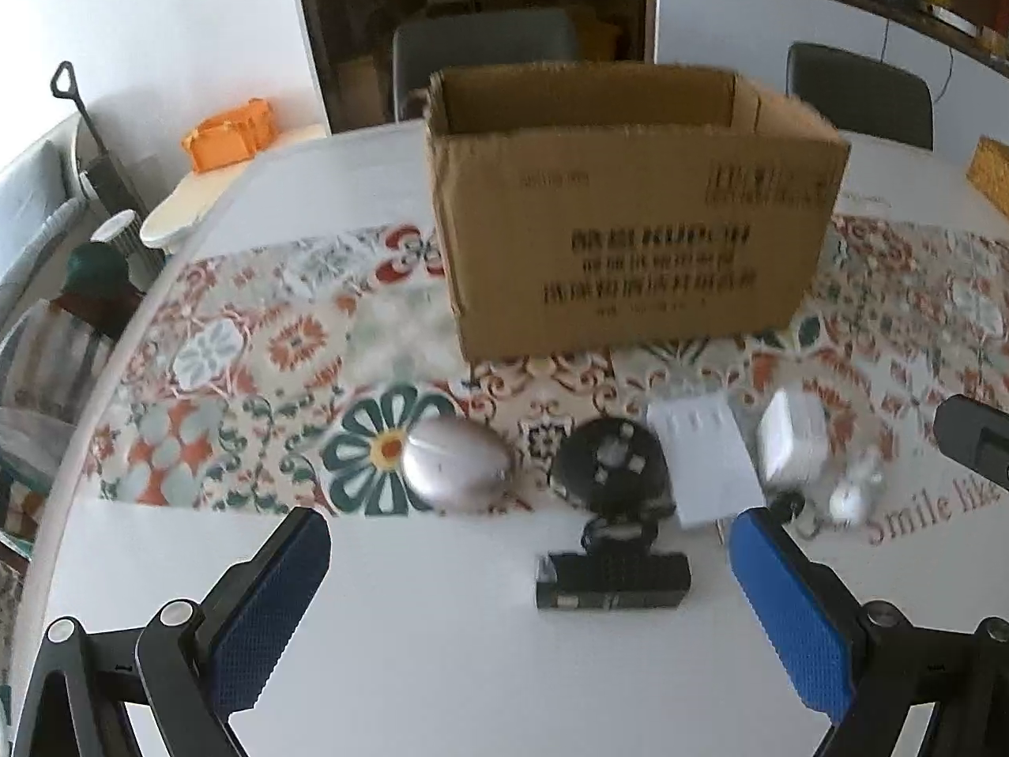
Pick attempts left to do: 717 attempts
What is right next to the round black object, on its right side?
A flat white rectangular object
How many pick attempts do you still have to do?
I still have 717 pick attempts to do.
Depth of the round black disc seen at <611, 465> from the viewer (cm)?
around 23.3 cm
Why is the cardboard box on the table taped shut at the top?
It isn't taped shut; the cardboard box is open at the top.
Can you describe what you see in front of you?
I see a white table with a colourful patterned strip across it, holding an open cardboard box and several small objects, with my gripper's blue-padded fingers in the foreground and chairs behind.
